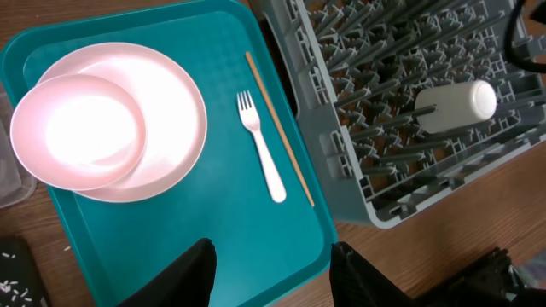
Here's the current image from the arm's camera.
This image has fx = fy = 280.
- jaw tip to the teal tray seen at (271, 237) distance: 30 cm.
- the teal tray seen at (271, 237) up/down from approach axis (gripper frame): Down: 20 cm.
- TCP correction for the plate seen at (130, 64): Left: 17 cm / up: 2 cm.
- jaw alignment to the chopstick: Left: 4 cm / up: 3 cm.
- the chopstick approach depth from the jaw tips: 34 cm.
